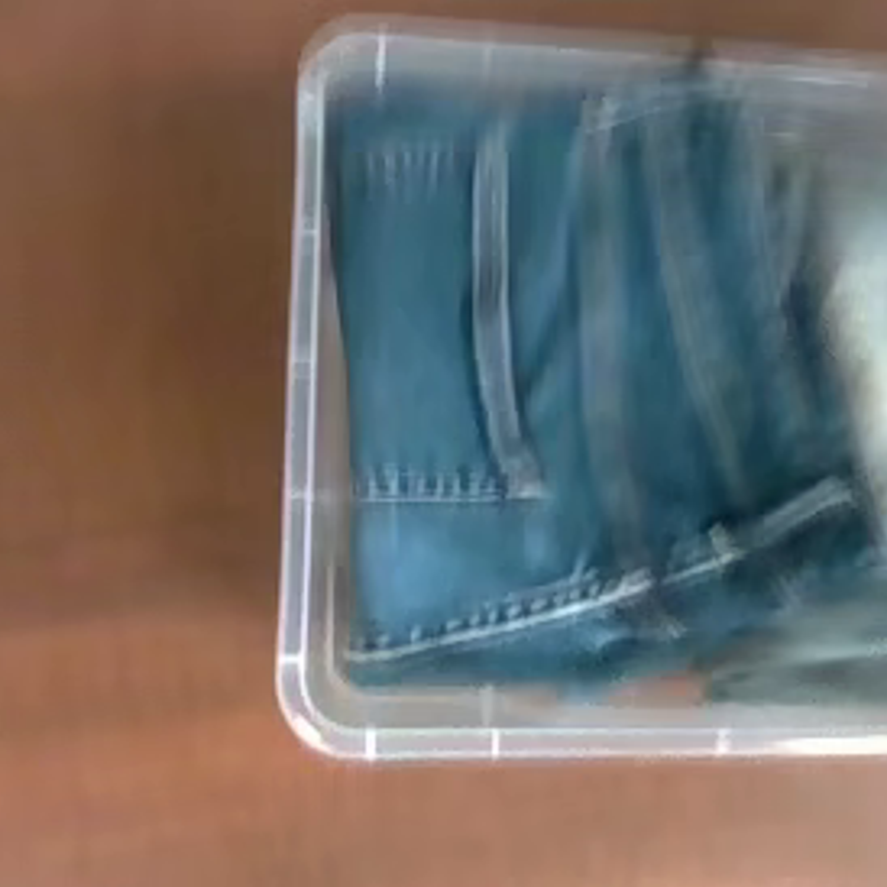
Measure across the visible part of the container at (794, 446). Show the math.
Physical span ≈ 28.7 cm
Opposite edges: (794, 53), (794, 752)
Apparent span = 752 - 53 = 699 px
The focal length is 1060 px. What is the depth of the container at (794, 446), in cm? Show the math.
Depth = focal length · physical span / apparent span = 1060 · 28.7 / 699 = 43.5 cm
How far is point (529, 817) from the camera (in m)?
0.485
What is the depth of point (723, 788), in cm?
50.0
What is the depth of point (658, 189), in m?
0.429
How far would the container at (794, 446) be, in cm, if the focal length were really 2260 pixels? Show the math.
Depth = focal length · physical span / apparent span = 2260 · 28.7 / 699 = 92.8 cm
